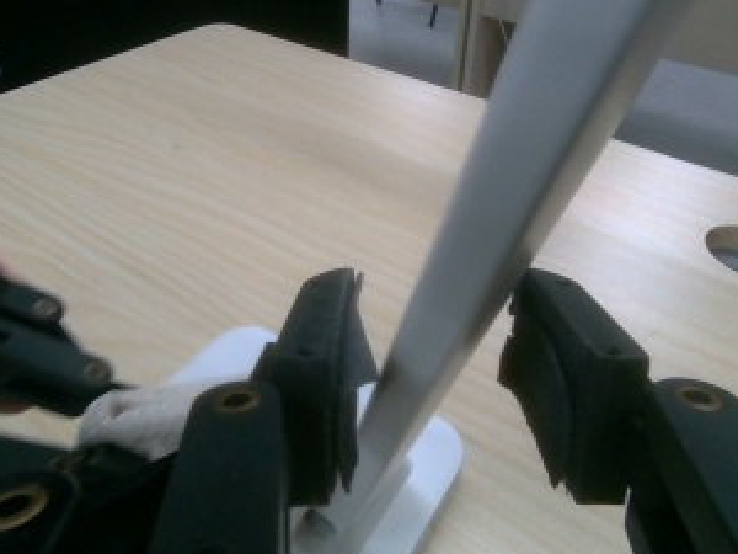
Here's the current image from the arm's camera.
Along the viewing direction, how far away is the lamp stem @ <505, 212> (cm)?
5.8 centimeters
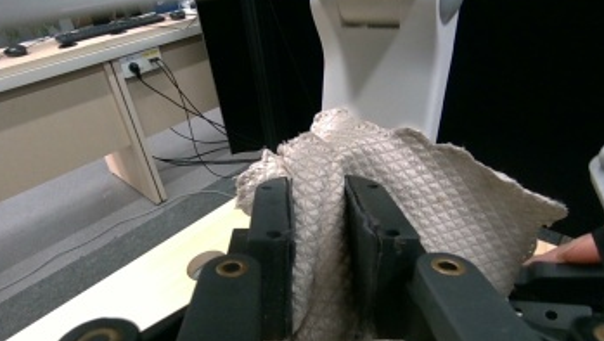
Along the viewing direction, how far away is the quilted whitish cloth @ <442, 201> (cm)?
11.3 centimeters
